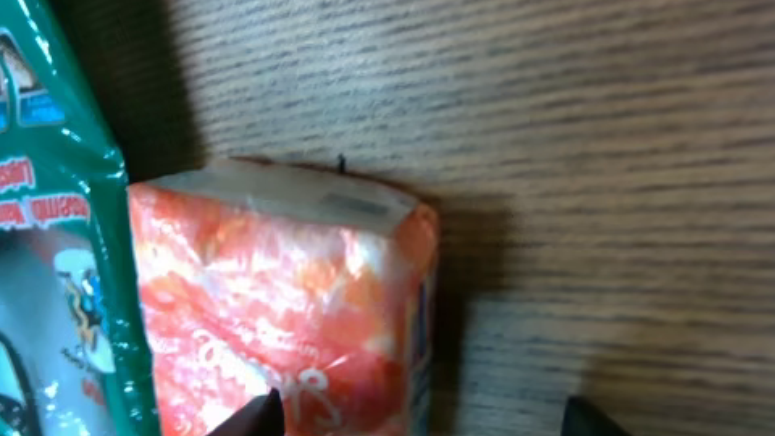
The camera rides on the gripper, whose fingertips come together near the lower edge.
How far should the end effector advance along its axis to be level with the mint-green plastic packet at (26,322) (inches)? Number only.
1.9

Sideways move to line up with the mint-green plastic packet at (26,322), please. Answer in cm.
left 11.2

